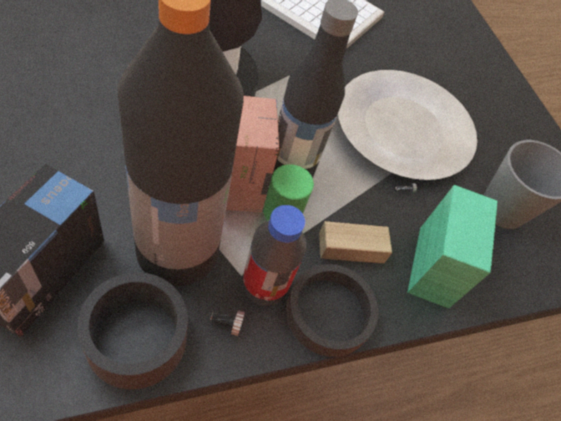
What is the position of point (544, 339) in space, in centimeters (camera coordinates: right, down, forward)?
(76.1, 37.2, 152.1)

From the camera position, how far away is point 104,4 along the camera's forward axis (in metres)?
0.750

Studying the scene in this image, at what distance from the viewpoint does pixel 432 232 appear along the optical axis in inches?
22.58

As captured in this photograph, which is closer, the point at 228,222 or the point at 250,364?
the point at 250,364

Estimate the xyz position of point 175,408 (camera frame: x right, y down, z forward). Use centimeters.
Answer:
(-25.0, 47.1, 124.1)

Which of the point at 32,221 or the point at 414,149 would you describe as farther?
the point at 414,149

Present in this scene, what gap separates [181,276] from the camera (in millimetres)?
519

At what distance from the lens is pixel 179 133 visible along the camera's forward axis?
1.122ft

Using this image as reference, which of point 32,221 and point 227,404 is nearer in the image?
point 32,221

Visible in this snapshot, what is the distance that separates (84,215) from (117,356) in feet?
0.446

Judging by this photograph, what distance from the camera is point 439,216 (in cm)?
56.8

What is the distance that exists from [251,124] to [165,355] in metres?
0.232

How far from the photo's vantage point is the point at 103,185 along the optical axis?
586 millimetres

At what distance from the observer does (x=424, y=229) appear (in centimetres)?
61.1

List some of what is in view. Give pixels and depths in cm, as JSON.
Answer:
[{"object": "plate", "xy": [407, 124], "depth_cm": 71.8}, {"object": "box", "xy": [27, 250], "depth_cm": 43.1}, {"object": "bottle", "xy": [315, 91], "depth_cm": 50.5}, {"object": "cylinder", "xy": [288, 189], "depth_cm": 55.1}]

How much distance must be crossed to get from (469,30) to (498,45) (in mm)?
53

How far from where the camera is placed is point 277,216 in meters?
0.448

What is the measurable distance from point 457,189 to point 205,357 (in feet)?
1.020
